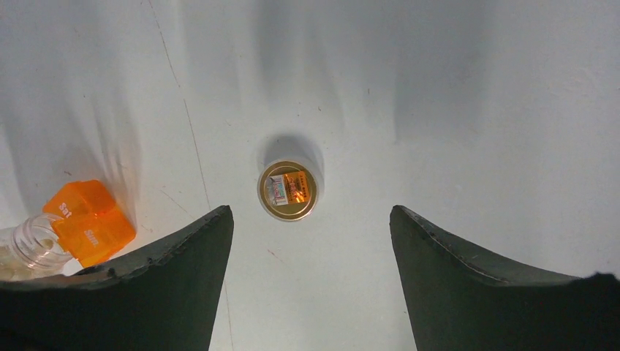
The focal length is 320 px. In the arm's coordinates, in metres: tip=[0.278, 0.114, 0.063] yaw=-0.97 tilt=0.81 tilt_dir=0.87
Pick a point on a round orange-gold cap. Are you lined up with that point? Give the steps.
Round orange-gold cap: at (289, 189)
Going straight down, the gripper lands at: (333, 195)
Offset right in the picture ≈ -0.023 m
Offset up in the picture ≈ 0.005 m
Picture right, in the arm's axes = (cos(yaw), sin(yaw)) = (cos(-0.97), sin(-0.97)) = (0.565, -0.825)
Picture up, in the arm's axes = (-sin(yaw), cos(yaw)) = (0.825, 0.565)
Move = offset right × picture right + offset up × picture up = -0.023 × (0.565, -0.825) + 0.005 × (0.825, 0.565) = (-0.009, 0.022) m
Goal = tip + move = (0.278, 0.114) + (-0.009, 0.022) = (0.269, 0.136) m
Length of the move = √((-0.009)² + 0.022²) = 0.024 m
Lined up (within 0.02 m)? 0.024 ≥ 0.02, so no
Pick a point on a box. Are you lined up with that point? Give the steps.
Box: at (90, 221)
Going straight down, the gripper lands at: (333, 195)
Offset right in the picture ≈ -0.165 m
Offset up in the picture ≈ -0.021 m
Picture right, in the arm's axes = (cos(yaw), sin(yaw)) = (cos(-0.97), sin(-0.97)) = (0.565, -0.825)
Picture up, in the arm's axes = (-sin(yaw), cos(yaw)) = (0.825, 0.565)
Move = offset right × picture right + offset up × picture up = -0.165 × (0.565, -0.825) + (-0.021) × (0.825, 0.565) = (-0.111, 0.124) m
Goal = tip + move = (0.278, 0.114) + (-0.111, 0.124) = (0.167, 0.238) m
Length of the move = √((-0.111)² + 0.124²) = 0.166 m
Lined up (within 0.02 m)? 0.166 ≥ 0.02, so no
